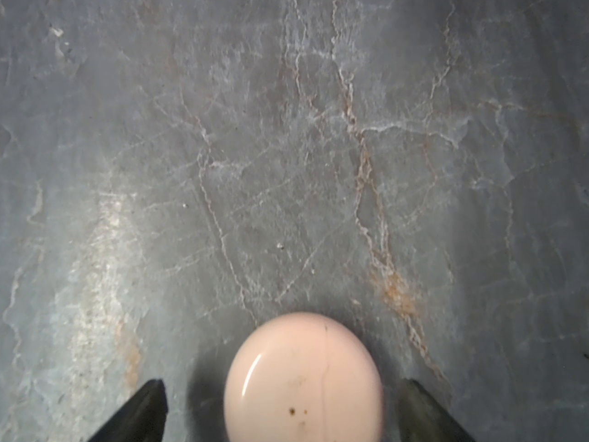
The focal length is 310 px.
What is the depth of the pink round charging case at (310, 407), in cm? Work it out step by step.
Physical size ≈ 4.8 cm
Edge pixels: (223, 409), (383, 406)
Apparent size = sqrt((383 - 223)^2 + (409 - 406)^2) = 160 px
Depth = focal length * physical size / apparent size = 310 * 4.8 / 160 = 9.3 cm
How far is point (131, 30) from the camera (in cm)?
13.4
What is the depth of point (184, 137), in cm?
12.5
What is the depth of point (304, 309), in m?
0.11
